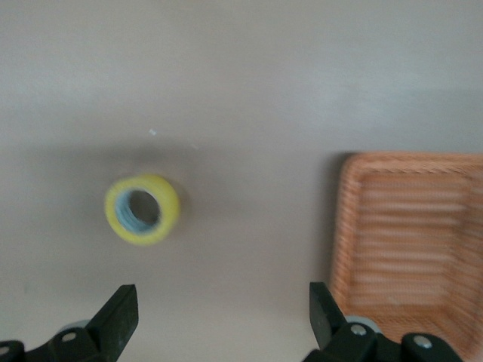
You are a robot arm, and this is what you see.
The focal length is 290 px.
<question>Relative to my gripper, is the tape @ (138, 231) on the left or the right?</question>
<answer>Left.</answer>
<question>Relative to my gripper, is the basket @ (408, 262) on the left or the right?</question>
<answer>Right.</answer>
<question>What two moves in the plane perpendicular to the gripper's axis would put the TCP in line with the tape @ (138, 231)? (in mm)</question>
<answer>Left 155mm and down 56mm.</answer>
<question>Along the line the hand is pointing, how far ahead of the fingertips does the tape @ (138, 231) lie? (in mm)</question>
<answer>About 302mm.</answer>
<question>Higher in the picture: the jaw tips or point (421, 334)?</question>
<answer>The jaw tips.</answer>
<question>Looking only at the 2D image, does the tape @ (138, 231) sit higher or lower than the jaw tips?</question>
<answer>Higher.</answer>
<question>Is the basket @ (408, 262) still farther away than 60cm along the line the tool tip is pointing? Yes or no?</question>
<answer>No.</answer>
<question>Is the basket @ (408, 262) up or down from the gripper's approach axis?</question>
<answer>Down.</answer>
